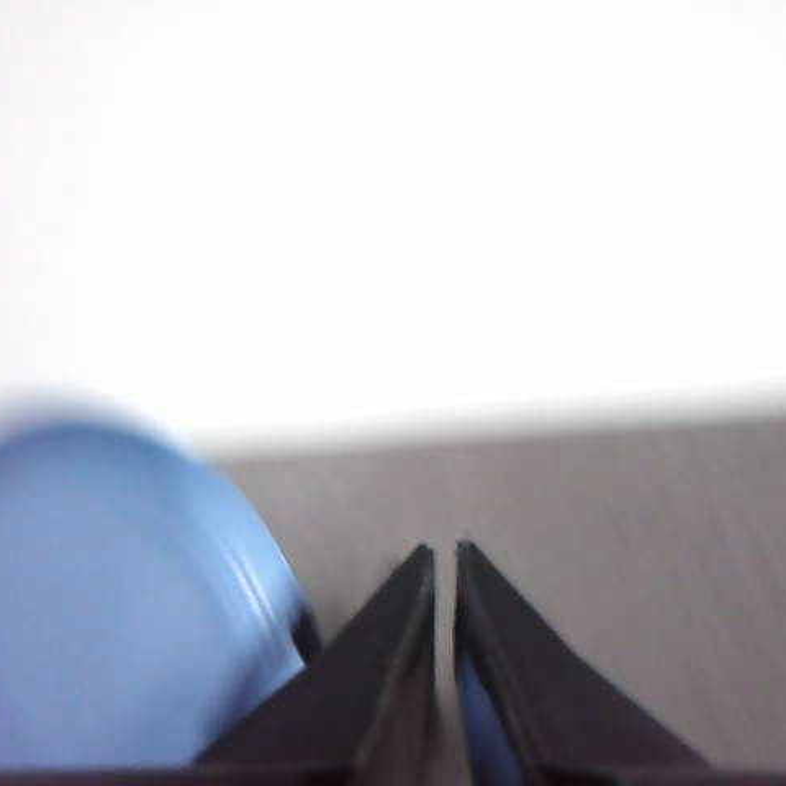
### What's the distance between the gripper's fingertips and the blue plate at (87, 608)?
~244 mm

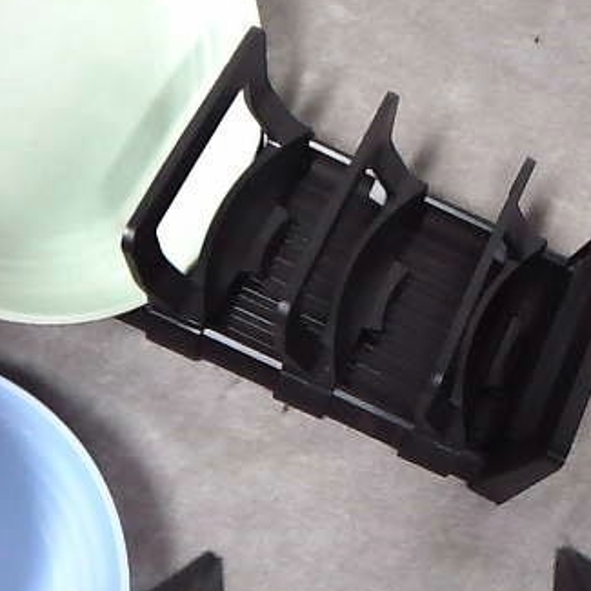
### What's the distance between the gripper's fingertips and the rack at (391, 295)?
~248 mm

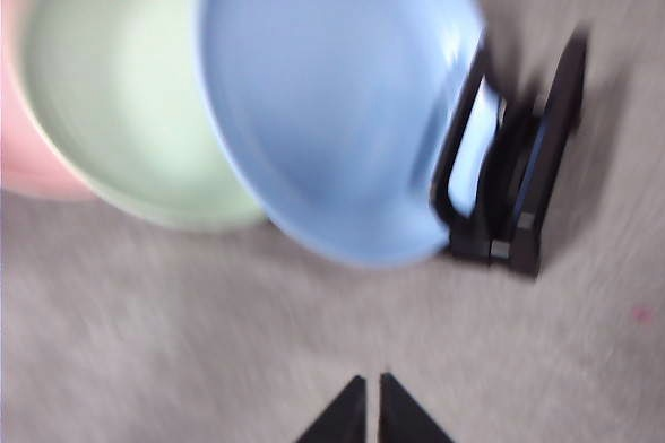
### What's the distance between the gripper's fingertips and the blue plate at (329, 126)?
~199 mm

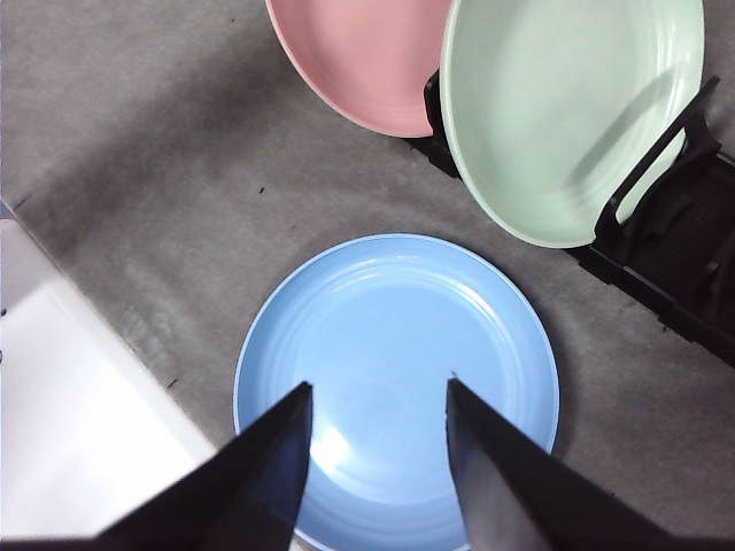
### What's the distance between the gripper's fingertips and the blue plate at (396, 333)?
~226 mm

